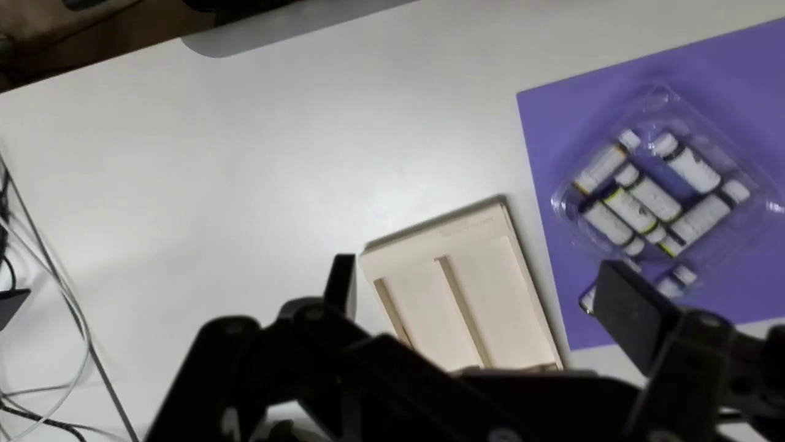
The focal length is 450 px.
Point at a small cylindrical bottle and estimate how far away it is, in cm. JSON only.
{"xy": [688, 164], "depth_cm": 46.0}
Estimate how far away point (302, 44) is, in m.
0.50
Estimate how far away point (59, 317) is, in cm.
67.7
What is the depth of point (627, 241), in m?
0.49
